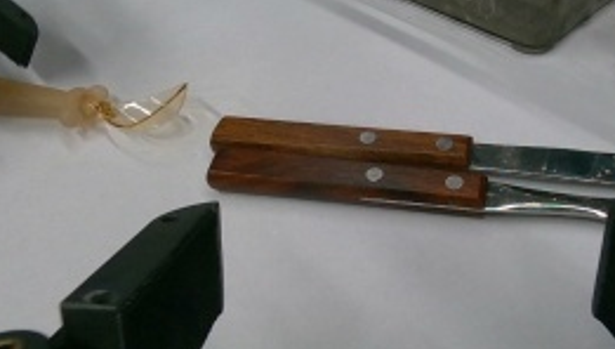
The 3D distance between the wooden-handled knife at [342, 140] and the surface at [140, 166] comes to 0.084 m.
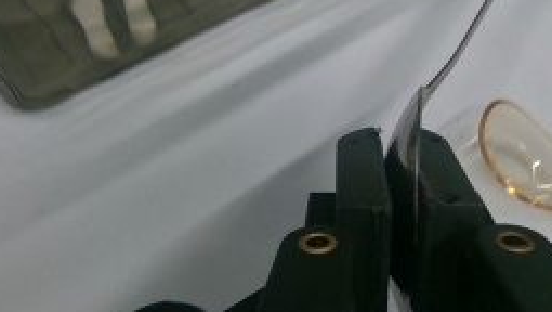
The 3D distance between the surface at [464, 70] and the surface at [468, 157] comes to 0.037 m.
